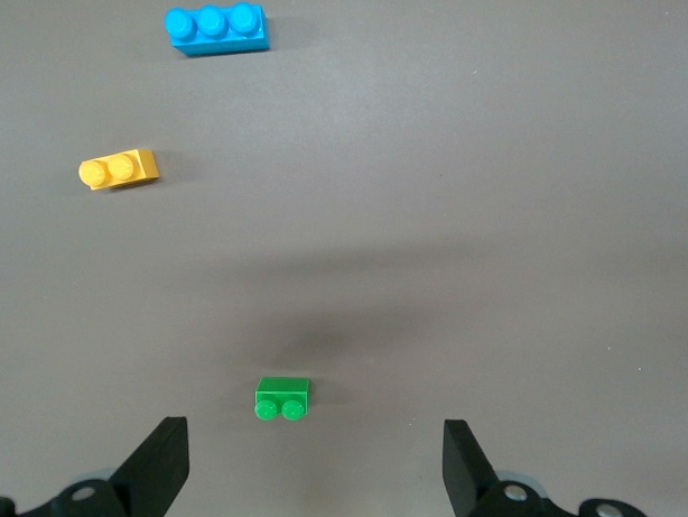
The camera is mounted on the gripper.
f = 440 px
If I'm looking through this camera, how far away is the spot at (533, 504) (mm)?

100 millimeters

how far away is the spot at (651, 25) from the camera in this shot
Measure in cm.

47 centimeters

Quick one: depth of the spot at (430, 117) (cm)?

49 centimeters

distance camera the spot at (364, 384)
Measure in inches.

23 inches

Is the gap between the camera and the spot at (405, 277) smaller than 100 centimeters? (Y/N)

Y

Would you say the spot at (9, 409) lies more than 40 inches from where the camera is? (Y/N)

N

